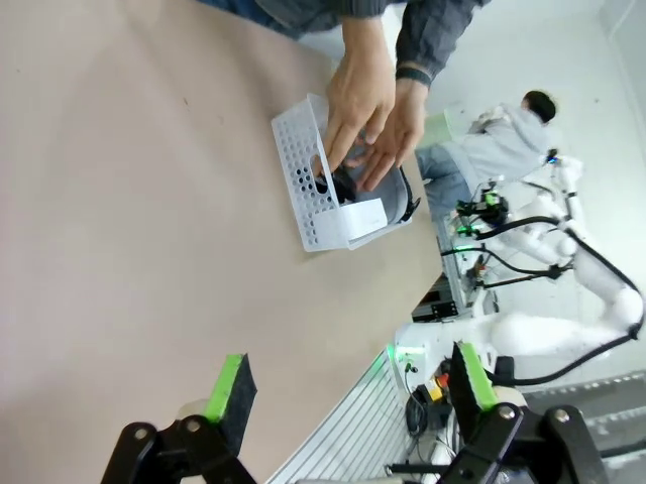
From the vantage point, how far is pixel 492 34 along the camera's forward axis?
2.351 metres

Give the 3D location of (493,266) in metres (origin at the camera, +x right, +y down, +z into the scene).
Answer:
(1.202, 0.136, 2.396)

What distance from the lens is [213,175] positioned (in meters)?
0.384

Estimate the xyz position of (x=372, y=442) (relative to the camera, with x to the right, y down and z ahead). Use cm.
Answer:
(12.7, 49.5, 83.5)

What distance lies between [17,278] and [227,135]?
286 millimetres

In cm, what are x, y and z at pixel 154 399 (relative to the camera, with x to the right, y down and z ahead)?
(-14.5, 13.2, 27.5)

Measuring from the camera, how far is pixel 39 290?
21.0 centimetres

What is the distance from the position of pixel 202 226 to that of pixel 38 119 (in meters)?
0.195

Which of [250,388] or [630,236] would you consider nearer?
[250,388]

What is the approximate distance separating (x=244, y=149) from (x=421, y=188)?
74.4cm

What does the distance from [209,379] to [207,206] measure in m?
0.178

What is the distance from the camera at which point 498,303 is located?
2854 mm

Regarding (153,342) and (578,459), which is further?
(153,342)

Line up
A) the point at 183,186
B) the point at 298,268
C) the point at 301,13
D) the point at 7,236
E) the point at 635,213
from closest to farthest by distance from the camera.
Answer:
the point at 7,236
the point at 183,186
the point at 298,268
the point at 301,13
the point at 635,213

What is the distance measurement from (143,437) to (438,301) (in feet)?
7.157

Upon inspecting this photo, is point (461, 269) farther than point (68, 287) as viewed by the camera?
Yes

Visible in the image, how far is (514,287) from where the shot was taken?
2777 mm

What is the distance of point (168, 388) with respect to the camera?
0.289 metres

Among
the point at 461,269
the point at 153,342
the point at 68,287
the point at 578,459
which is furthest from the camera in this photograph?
the point at 461,269

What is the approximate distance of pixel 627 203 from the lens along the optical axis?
2154mm

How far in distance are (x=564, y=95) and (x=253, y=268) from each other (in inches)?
115.17

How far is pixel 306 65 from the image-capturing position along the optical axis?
60.5 centimetres

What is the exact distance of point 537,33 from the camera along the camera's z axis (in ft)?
7.088
